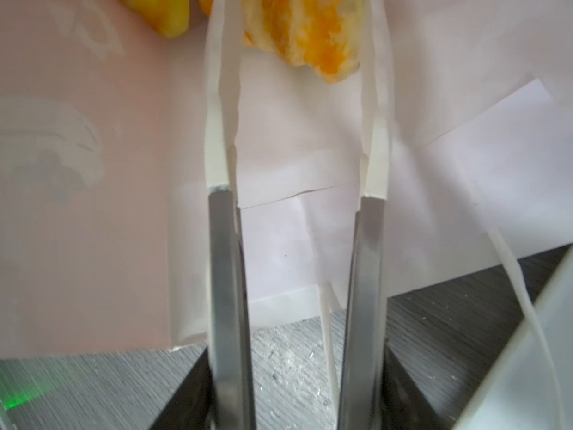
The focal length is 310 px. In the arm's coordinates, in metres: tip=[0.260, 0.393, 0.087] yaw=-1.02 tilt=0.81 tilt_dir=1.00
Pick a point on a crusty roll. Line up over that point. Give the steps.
Crusty roll: pixel (291, 5)
Going straight down, the gripper lands at: (294, 357)
Offset right in the image ≈ -0.006 m
Offset up in the image ≈ 0.132 m
Image right, in the arm's axes = (cos(yaw), sin(yaw)) = (cos(-1.02), sin(-1.02)) = (0.523, -0.852)
Image up, in the arm's axes = (-sin(yaw), cos(yaw)) = (0.852, 0.523)
Move = offset right × image right + offset up × image up = -0.006 × (0.523, -0.852) + 0.132 × (0.852, 0.523) = (0.109, 0.074) m
Target = tip + move = (0.260, 0.393) + (0.109, 0.074) = (0.369, 0.467) m
Length of the move = √(0.109² + 0.074²) = 0.132 m
Lined up to begin with (within 0.02 m)? 0.132 ≥ 0.02, so no
